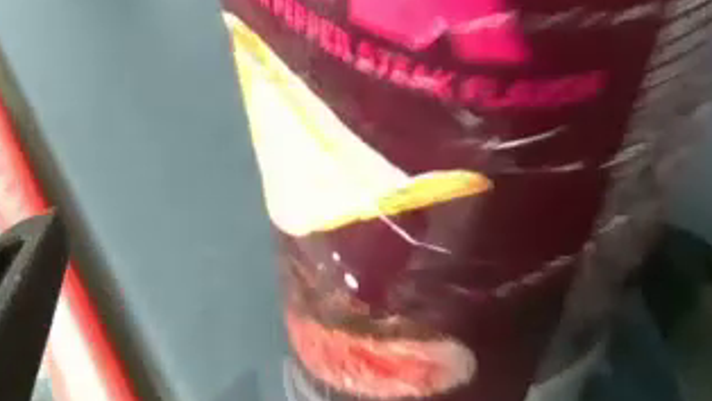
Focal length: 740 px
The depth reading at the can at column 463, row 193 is 9.1 cm.
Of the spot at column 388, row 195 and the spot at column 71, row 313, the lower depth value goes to the spot at column 388, row 195.
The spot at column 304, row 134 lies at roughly 9.5 cm from the camera.
